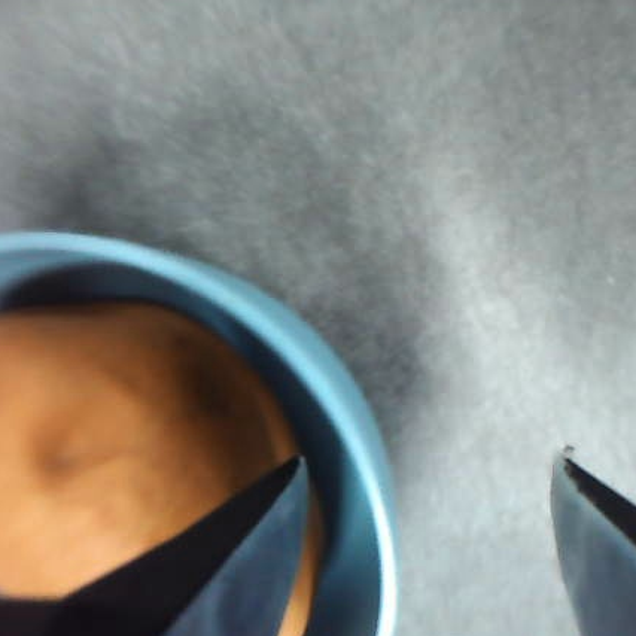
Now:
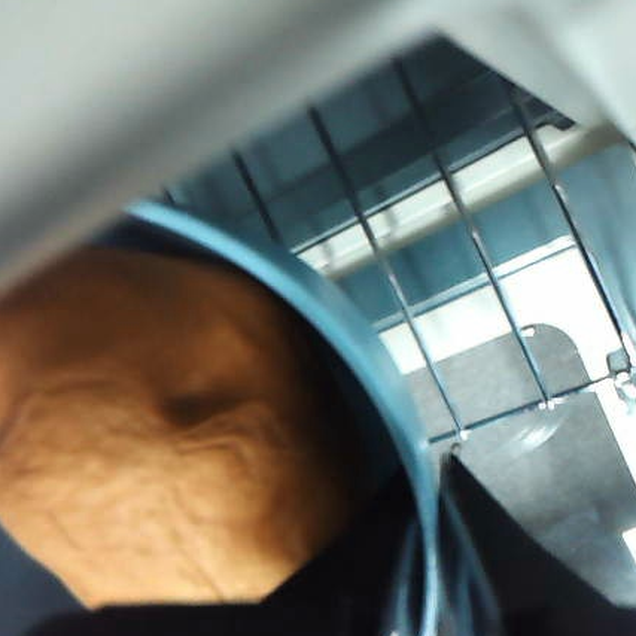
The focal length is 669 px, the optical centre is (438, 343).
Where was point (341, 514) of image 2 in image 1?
moved
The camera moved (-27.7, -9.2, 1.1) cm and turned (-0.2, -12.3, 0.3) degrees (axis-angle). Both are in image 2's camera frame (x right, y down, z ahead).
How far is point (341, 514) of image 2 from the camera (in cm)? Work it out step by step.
Match in image 1: it moved, so can't triangulate
Estimated depth ≈ 12.2 cm
